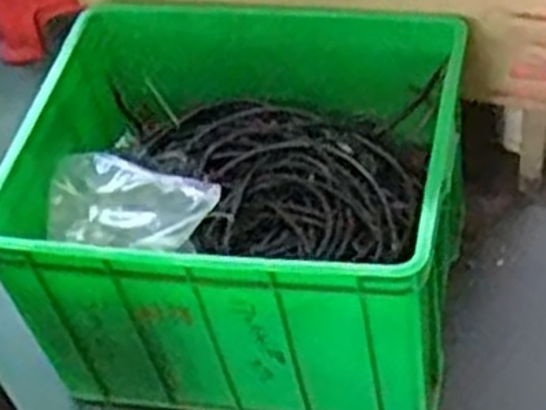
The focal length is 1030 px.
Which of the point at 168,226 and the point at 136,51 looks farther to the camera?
the point at 136,51

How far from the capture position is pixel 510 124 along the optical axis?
1.801 meters

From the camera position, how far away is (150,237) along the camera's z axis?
1.398m

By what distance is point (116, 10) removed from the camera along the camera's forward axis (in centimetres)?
164.1

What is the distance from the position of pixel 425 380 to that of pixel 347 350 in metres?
0.133

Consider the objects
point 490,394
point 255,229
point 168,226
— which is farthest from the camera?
point 490,394

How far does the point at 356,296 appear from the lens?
4.188 ft

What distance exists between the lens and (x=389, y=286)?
1.249 metres

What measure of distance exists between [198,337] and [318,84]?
0.496 meters

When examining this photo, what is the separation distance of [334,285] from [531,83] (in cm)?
60.8

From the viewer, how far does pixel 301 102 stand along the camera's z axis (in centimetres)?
170.5

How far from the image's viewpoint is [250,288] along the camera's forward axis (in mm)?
1307

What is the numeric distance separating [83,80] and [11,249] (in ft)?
1.299

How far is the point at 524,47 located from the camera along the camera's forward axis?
1.596 metres

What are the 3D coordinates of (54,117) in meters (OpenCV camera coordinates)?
(-0.333, -0.133, 1.608)

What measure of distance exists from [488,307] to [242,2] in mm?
694

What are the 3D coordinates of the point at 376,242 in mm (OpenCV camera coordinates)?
(157, 58, 1560)

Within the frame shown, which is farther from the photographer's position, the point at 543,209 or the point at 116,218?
the point at 543,209

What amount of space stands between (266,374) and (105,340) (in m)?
0.235

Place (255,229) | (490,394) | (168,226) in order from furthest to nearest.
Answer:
(490,394)
(255,229)
(168,226)

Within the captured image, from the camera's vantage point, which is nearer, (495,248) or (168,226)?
(168,226)

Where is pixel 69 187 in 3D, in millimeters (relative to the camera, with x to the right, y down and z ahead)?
(-292, -24, 1508)

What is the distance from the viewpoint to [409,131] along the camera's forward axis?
5.568 ft
